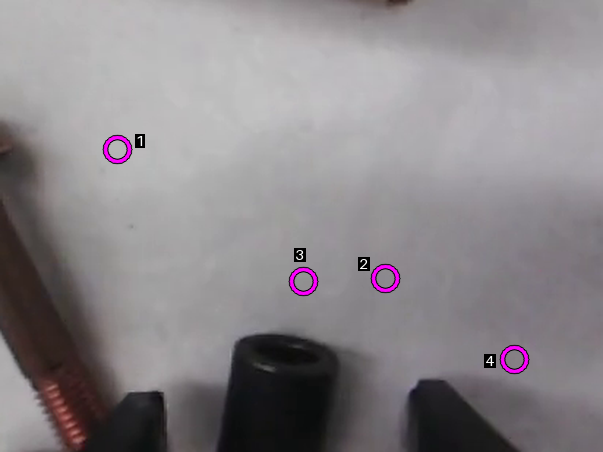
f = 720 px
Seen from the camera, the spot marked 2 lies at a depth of 4.7 inches.
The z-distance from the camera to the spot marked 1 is 4.7 inches.
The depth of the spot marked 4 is 4.7 inches.
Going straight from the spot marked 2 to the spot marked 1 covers 1.9 inches.
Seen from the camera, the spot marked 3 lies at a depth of 4.7 inches.
